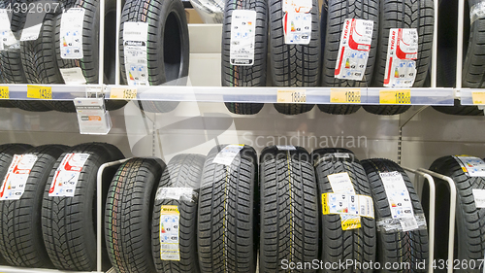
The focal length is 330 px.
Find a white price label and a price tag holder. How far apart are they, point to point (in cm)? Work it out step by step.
White price label: pixel (354, 49), depth ≈ 125.4 cm
Price tag holder: pixel (92, 116), depth ≈ 134.9 cm
Difference across the image ≈ 106.6 cm
Depth difference = 134.9 - 125.4 = 9.5 cm
Straight-line distance = √(difference across the image² + depth difference²) = √(106.6² + 9.5²) = 107.0 cm
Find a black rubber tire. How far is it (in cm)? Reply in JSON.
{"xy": [75, 213], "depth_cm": 135.4}
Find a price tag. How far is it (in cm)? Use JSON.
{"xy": [395, 96], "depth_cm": 125.9}
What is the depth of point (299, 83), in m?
1.304
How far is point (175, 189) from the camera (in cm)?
133.7
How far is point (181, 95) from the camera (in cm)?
132.8
